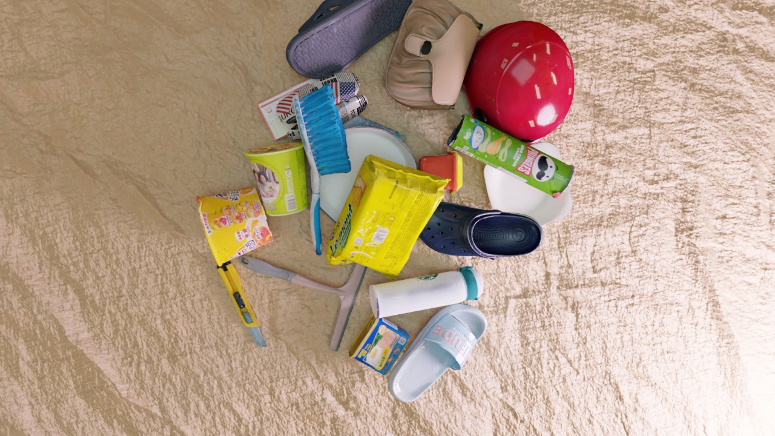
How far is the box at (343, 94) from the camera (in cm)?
102.8
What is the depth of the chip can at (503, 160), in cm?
105.3
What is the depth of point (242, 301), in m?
1.093
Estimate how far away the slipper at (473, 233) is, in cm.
107.2
